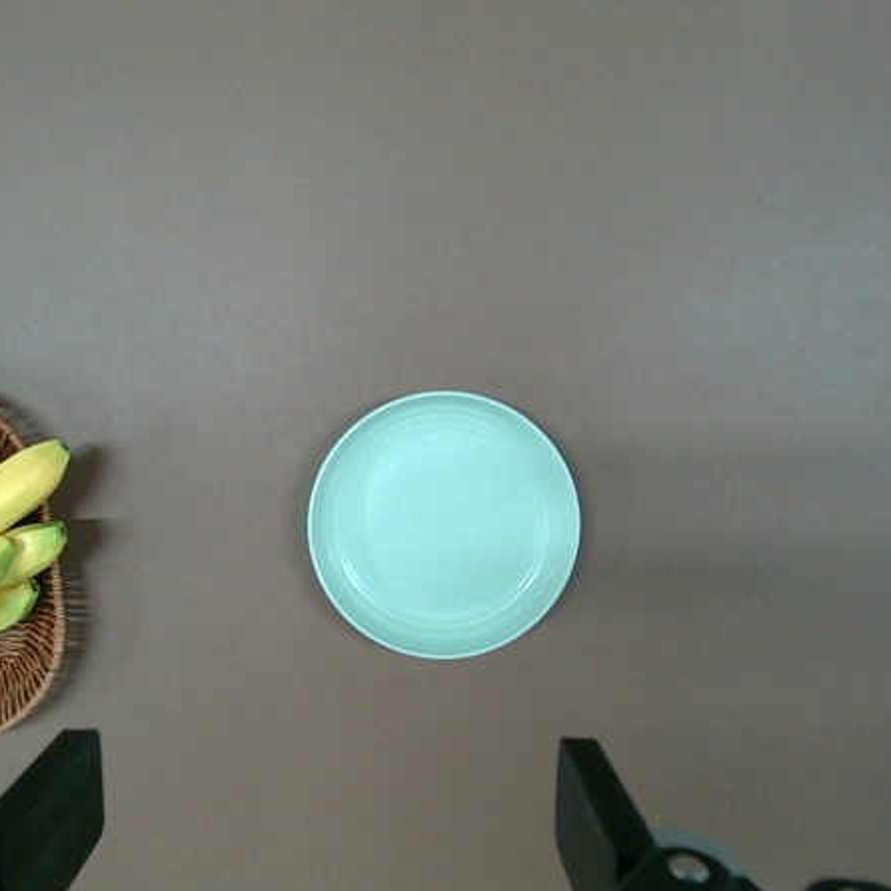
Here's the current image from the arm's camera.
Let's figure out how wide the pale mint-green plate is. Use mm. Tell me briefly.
199 mm or so.
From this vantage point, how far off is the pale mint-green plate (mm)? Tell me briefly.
About 587 mm.
